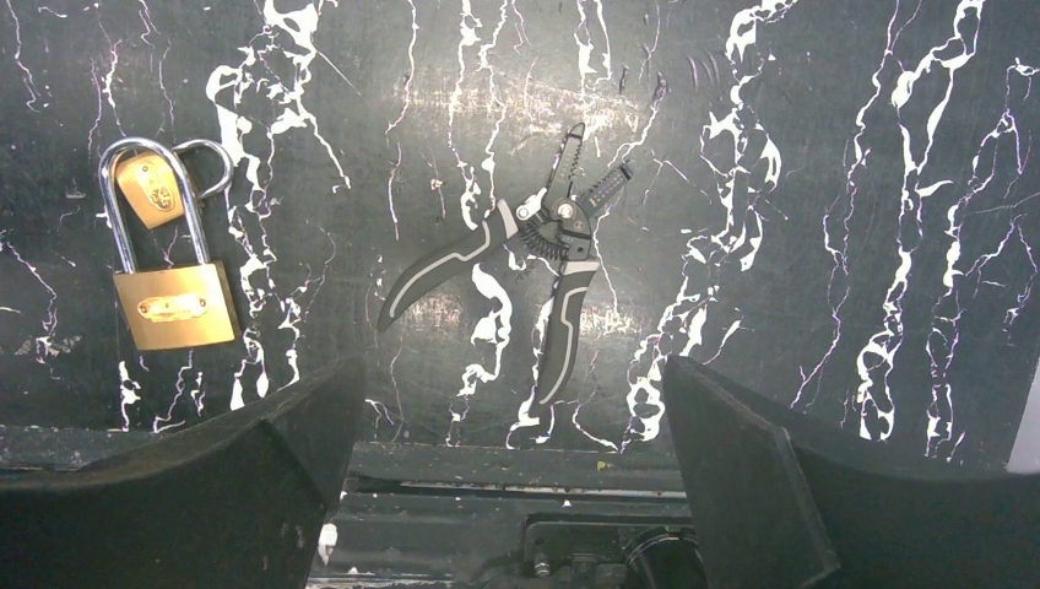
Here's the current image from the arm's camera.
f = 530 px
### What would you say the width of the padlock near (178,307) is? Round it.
The padlock near (178,307) has a width of 5 centimetres.

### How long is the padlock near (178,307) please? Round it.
End to end, the padlock near (178,307) spans about 11 centimetres.

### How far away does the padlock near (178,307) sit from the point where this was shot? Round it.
Relative to the camera, the padlock near (178,307) sits at a depth of 29 centimetres.

